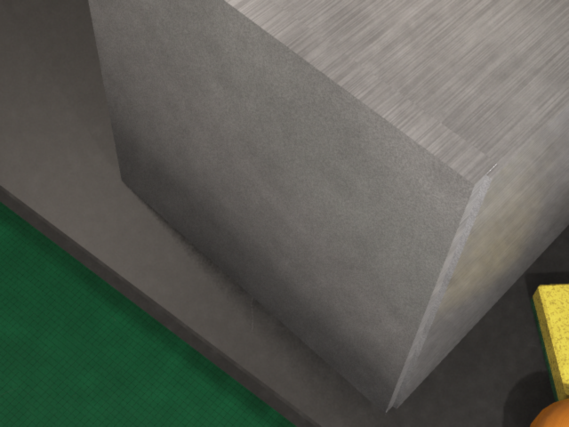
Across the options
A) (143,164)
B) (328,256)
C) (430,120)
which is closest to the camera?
(430,120)

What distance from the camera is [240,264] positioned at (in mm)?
661

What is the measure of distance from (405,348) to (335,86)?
192 millimetres

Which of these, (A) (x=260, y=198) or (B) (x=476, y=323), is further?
(B) (x=476, y=323)

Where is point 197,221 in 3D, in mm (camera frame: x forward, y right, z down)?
(670, -64, 6)

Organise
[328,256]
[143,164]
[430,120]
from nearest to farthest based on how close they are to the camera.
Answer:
1. [430,120]
2. [328,256]
3. [143,164]

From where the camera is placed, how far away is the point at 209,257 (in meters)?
0.699

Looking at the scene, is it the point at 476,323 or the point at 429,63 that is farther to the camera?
the point at 476,323

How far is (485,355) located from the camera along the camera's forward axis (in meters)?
0.667

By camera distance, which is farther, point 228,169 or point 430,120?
point 228,169

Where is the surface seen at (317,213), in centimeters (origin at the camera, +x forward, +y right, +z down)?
(52.3, 1.9, 0.0)

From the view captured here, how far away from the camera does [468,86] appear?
1.413 ft

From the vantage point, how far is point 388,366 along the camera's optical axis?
58.4 centimetres

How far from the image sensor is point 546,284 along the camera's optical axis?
2.302 ft

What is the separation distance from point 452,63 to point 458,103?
0.98 inches

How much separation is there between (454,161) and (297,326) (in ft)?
0.915

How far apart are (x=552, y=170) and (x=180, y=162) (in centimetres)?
25.0

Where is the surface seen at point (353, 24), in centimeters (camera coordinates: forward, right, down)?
(44.9, 3.4, -9.4)

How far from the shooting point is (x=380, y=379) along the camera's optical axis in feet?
1.991

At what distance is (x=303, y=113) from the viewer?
0.466m

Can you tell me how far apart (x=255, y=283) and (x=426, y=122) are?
0.276 meters

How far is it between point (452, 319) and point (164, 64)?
240 mm

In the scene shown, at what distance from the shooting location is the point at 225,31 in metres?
0.472
